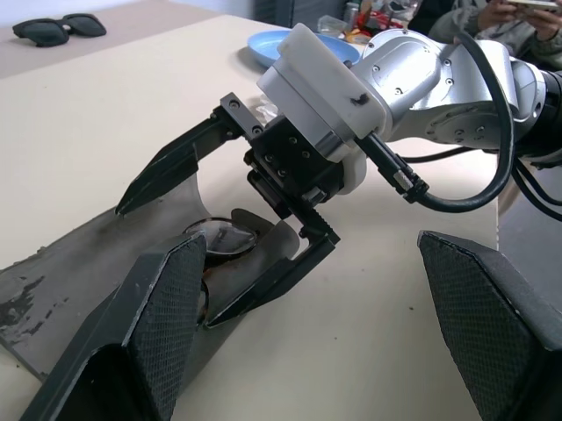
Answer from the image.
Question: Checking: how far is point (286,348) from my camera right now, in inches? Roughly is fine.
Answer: 8in.

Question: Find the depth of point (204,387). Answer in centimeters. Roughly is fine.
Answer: 18cm.

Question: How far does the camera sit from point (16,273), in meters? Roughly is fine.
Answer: 0.21m.

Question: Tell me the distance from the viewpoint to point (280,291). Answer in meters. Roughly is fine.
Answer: 0.19m.

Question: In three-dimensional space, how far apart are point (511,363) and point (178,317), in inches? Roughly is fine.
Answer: 3in.

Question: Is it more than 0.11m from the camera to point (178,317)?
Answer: No.

